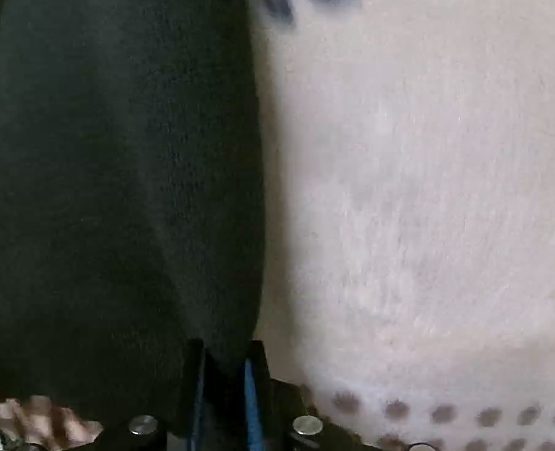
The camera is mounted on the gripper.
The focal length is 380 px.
nearest pick (the surface at column 336, row 172, the surface at column 401, row 438):
surface at column 336, row 172
true distance the surface at column 160, row 343 to the surface at column 219, row 155 (centimetres):
7.3
depth reading for the surface at column 160, row 343 (centimetres):
12.3
the surface at column 219, row 155 range from camera (centimetres):
8.8
